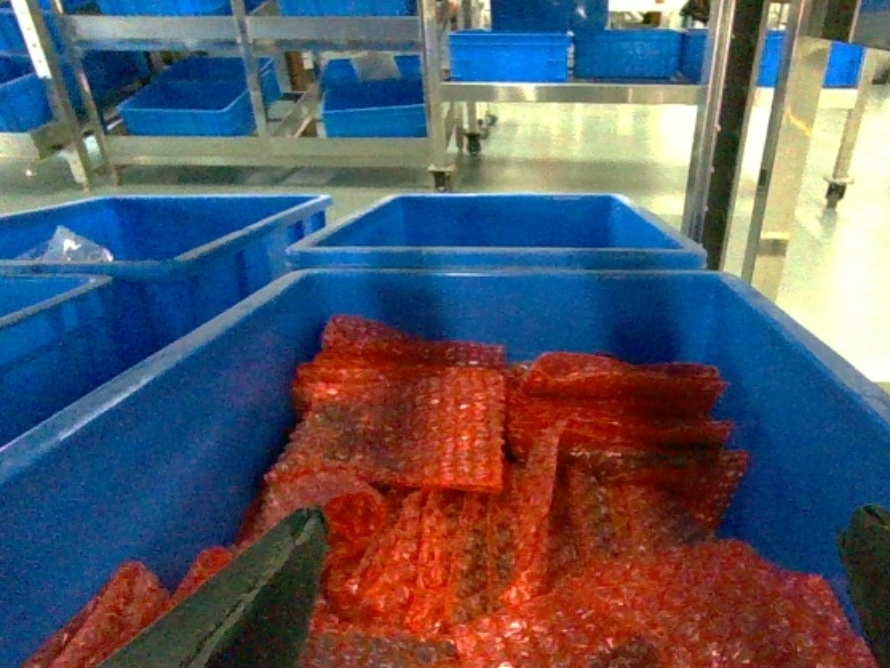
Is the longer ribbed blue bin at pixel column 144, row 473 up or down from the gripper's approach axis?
You'd move down.
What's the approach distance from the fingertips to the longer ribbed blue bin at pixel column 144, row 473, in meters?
0.148 meters from the fingertips.
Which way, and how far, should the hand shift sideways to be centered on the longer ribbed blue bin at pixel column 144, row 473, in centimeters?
Close to 17.9 centimeters left.
